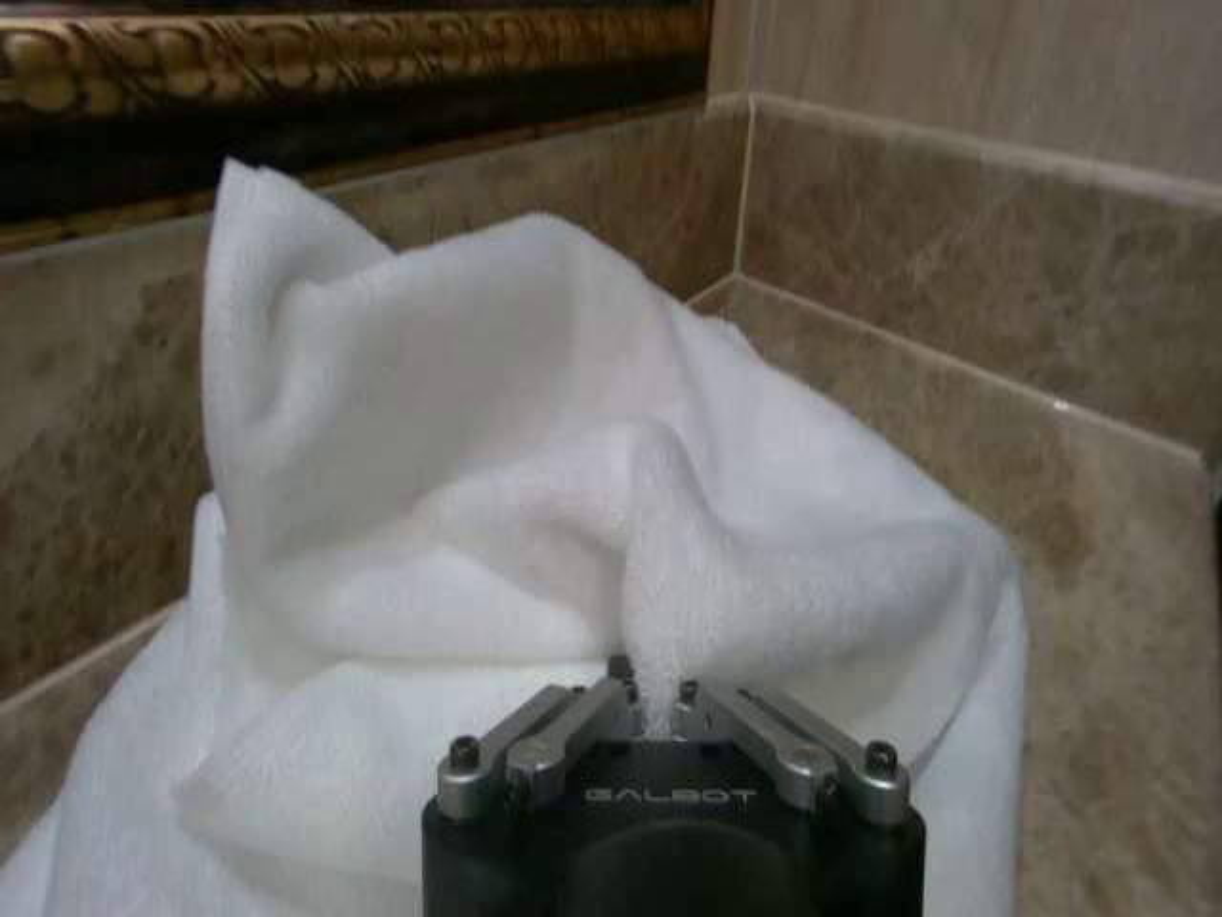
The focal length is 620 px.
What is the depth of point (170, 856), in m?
0.159
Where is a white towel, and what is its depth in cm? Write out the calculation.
Pixel: (392, 535)
Opposite edges: (196, 542), (1015, 572)
Apparent size = √((1015 - 196)² + (572 - 542)²) = 820 px
True size ≈ 27.4 cm
Distance from the camera = focal length · true size / apparent size = 620 · 27.4 / 820 = 20.7 cm
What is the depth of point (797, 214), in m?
0.503
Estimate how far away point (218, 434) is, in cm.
17.7
